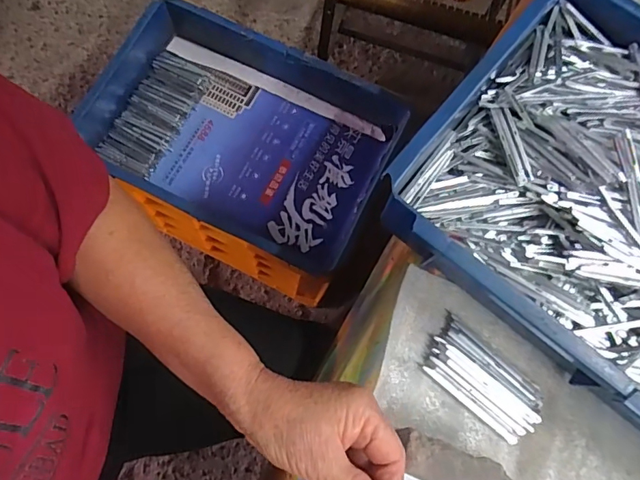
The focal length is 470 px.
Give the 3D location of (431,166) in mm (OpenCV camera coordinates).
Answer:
(92, -63, 409)

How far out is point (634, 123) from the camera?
16.28 inches

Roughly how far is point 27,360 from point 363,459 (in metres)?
0.201

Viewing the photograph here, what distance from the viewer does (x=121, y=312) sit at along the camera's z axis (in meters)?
0.316

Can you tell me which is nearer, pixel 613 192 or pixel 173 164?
pixel 613 192

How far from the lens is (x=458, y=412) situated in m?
0.392

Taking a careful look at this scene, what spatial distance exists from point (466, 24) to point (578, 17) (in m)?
0.376

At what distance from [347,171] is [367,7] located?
0.280 m

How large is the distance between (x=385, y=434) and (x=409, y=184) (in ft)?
0.666

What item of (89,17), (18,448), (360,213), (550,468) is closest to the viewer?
(18,448)

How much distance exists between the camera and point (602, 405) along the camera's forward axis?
39.9cm

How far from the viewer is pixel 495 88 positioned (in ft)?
1.384

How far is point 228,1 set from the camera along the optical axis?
104.0 cm

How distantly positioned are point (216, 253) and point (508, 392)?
0.612 meters

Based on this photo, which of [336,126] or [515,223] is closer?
[515,223]

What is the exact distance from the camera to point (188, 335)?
0.967 feet

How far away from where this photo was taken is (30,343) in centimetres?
23.9

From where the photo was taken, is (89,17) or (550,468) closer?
(550,468)

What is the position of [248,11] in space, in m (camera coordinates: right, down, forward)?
(-0.164, -0.515, 1.051)

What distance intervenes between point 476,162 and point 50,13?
3.221ft

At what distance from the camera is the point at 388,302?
41.6cm

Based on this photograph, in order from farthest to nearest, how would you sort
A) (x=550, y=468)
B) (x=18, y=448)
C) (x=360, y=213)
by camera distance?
(x=360, y=213)
(x=550, y=468)
(x=18, y=448)

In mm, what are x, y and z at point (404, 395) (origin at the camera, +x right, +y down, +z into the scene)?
(65, 124, 385)
